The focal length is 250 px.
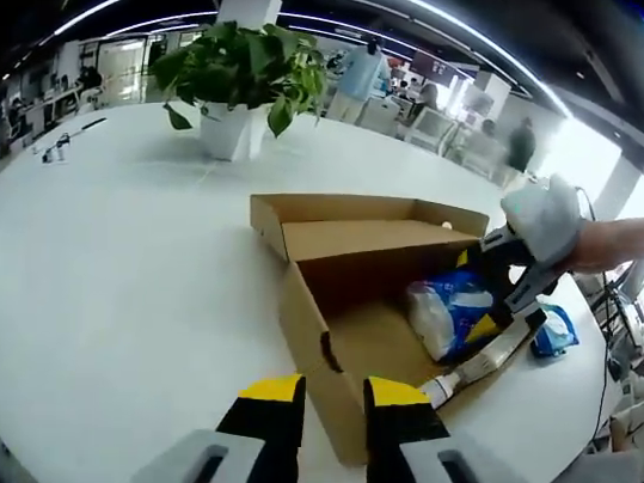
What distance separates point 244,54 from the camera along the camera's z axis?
0.299m

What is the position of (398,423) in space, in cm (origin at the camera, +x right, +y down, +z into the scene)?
(2.4, 5.9, 6.3)

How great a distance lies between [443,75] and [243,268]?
129.80 inches

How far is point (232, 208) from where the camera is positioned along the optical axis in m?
0.367

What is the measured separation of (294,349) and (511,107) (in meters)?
6.005

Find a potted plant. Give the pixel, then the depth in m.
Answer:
[239, 75], 0.325 m

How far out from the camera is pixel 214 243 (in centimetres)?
30.7

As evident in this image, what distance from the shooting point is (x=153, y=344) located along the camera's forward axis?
7.42 inches

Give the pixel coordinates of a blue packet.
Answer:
(553,330)

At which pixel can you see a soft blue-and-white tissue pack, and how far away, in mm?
(451, 316), 242 mm

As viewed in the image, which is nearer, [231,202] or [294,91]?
[231,202]

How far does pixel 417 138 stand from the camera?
2.313 m

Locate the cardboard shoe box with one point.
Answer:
(331,344)

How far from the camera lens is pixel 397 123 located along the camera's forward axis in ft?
8.610

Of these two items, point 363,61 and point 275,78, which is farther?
point 363,61

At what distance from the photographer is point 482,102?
2550 millimetres

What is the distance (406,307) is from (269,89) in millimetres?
416

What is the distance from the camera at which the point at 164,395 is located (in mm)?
158

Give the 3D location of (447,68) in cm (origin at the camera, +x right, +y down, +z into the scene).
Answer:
(147.3, -215.9, 225.5)

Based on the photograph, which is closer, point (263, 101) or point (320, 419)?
point (320, 419)

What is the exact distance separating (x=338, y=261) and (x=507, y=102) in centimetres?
603.2
